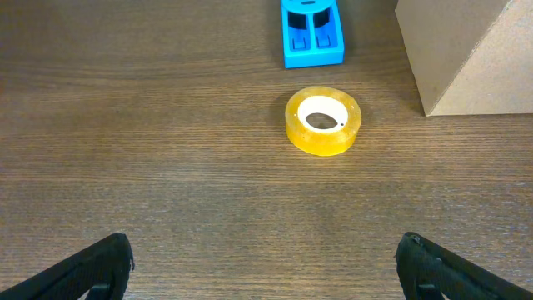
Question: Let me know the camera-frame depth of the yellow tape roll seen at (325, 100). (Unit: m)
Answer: 0.212 m

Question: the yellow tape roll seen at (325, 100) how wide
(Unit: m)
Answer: 0.055 m

